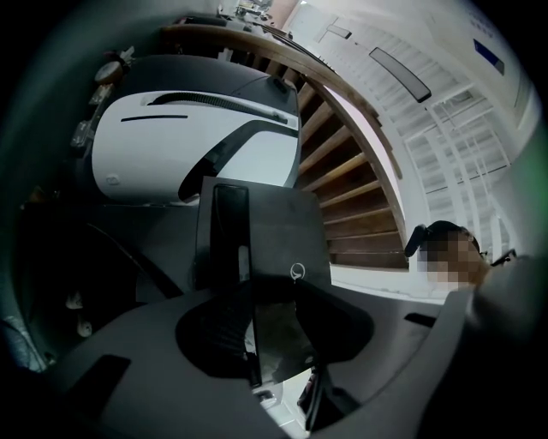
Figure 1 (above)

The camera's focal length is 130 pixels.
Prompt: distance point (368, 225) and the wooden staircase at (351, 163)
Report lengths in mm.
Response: ~761 millimeters

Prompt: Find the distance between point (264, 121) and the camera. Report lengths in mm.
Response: I'd say 438 millimeters.

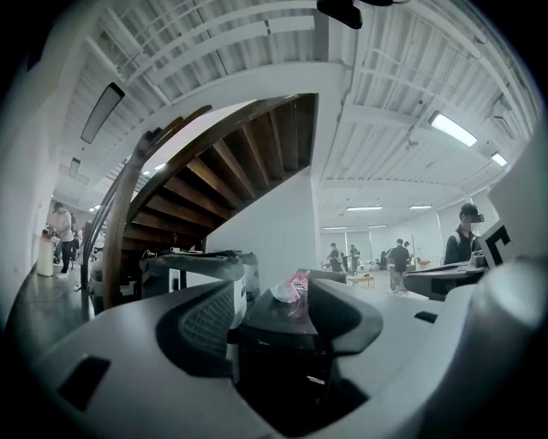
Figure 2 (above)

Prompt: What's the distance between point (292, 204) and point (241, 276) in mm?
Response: ~1482 millimeters

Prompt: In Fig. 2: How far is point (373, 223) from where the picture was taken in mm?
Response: Close to 4152 millimeters.

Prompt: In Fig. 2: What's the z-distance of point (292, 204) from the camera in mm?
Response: Depth: 2089 millimeters.

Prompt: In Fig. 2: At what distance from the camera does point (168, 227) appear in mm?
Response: I'd say 1412 millimeters.

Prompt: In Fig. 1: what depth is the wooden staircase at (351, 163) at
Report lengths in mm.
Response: Roughly 1128 millimeters from the viewpoint.

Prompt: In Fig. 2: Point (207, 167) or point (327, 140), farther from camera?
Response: Point (327, 140) is farther.

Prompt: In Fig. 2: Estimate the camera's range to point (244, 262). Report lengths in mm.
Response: Close to 1380 millimeters.

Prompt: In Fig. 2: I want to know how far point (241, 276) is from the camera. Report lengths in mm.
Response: The camera is 837 millimeters from point (241, 276).

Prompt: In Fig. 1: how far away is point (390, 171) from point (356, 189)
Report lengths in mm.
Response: About 459 millimeters, straight-line.

